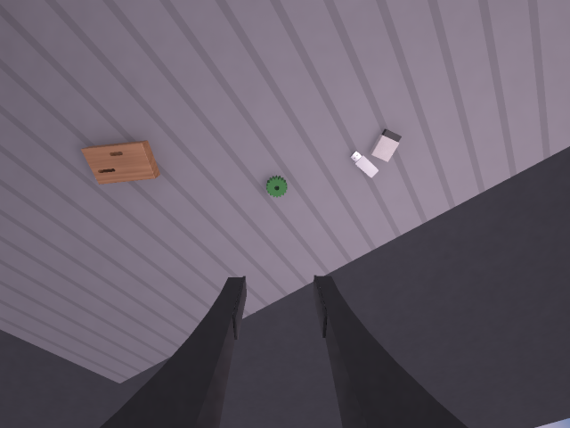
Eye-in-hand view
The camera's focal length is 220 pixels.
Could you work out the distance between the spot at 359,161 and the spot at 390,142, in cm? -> 4.9
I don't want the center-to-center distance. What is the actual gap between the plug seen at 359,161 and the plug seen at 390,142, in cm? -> 0.8
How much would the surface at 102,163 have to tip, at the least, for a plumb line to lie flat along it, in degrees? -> 90
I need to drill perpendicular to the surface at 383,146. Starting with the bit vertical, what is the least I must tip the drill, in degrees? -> 1
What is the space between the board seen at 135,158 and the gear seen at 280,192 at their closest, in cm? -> 15.8
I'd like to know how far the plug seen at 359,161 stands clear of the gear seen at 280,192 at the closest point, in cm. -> 10.2
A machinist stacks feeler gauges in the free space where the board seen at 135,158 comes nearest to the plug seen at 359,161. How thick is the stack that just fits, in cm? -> 28.4
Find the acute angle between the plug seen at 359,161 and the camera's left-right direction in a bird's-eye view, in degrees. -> 39
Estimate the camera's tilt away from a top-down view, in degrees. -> 29
